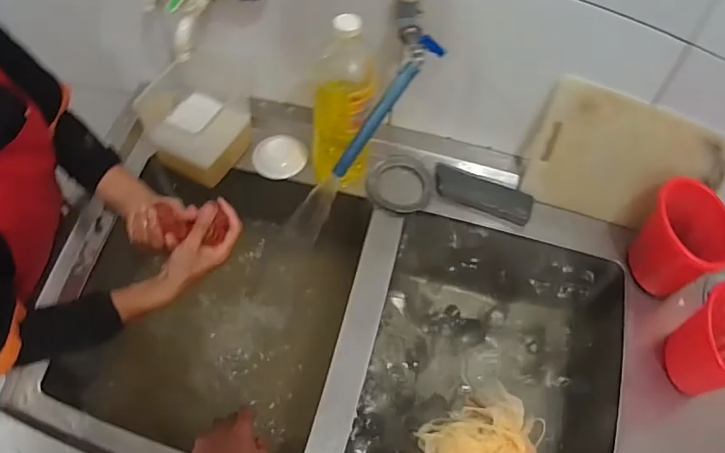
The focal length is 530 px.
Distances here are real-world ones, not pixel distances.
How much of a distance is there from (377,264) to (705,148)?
58.2cm

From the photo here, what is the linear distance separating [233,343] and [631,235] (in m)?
0.710

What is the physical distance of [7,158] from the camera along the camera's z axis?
498 millimetres

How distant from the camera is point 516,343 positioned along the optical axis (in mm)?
939

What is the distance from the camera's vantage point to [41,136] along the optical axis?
57.8cm

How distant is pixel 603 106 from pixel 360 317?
487 mm

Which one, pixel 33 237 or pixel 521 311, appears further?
pixel 521 311

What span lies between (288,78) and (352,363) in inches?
18.22

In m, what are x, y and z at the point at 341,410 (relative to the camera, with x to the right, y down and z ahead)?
(-0.025, 0.244, 0.665)

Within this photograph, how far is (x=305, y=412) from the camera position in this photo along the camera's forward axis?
82.4 cm

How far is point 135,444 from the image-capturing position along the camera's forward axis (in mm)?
588

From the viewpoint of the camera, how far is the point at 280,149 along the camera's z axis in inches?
33.34

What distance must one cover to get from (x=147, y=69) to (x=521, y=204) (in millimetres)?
707

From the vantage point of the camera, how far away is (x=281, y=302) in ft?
2.955

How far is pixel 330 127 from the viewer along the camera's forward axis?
28.99 inches

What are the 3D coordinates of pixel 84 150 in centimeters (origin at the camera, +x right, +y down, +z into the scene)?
(-40.7, -11.6, 69.0)

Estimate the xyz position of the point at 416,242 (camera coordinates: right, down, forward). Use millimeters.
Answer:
(106, 30, 1023)

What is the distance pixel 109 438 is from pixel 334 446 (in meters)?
0.303

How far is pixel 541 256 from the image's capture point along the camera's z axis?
35.30 inches
